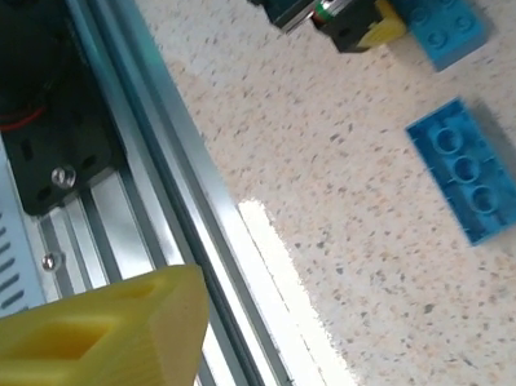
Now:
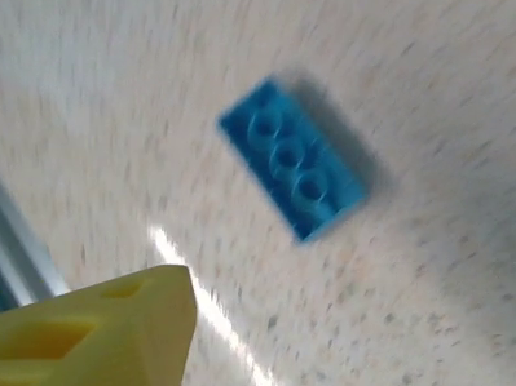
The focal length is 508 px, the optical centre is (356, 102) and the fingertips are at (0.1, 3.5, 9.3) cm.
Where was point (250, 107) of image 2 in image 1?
[431, 123]
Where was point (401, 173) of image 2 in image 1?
out of view
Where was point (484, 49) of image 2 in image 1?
out of view
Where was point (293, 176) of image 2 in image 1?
[467, 188]
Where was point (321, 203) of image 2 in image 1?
[489, 216]
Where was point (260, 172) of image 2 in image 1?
[437, 179]
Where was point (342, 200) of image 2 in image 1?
[508, 217]
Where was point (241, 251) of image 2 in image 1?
[406, 243]
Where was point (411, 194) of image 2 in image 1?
out of view
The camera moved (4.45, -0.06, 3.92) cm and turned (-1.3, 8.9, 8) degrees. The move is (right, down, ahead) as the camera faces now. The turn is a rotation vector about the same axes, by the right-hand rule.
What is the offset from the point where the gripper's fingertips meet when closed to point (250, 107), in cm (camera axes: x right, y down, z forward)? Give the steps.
In image 1: (431, 123)
Lens distortion: small
Without the rotation = (431, 123) rotated by (1.3, -8.9, -8) degrees = (353, 106)
Parallax in x = 353 - 250 = 103 px
Pixels from centre = 353 - 356 = -3 px
Depth = (focal length × move right - pixels from centre × move ahead) / parallax = (508 × 4.45 - (-3) × 3.92) / 103 = (2260.6 - (-11.76)) / 103 = 2272.36 / 103 = 22.1 cm
Right of the camera = (x - centre x) × depth / focal length = (250 - 356) × 22.1 / 508 = -4.6 cm
Down from the camera = (y - centre y) × depth / focal length = (107 - 102) × 22.1 / 508 = 0.2 cm
Offset = (right, down, depth) - fingertips = (-4.6, 0.2, 22.1) - (0.1, 3.5, 9.3) = (-4.7, -3.3, 12.8) cm
If I closed now, would that point be between the fingertips? no
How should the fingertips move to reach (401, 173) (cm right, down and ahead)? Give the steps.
In image 1: out of view, so can't triangulate
Depth ≈ 21.6 cm
Right of the camera = (x - centre x) × depth / focal length = (401 - 356) × 21.6 / 508 = 1.9 cm
Down from the camera = (y - centre y) × depth / focal length = (173 - 102) × 21.6 / 508 = 3.0 cm
Offset = (right, down, depth) - fingertips = (1.9, 3.0, 21.6) - (0.1, 3.5, 9.3) = (1.8, -0.5, 12.3) cm
If I closed now, would that point be between the fingertips? no
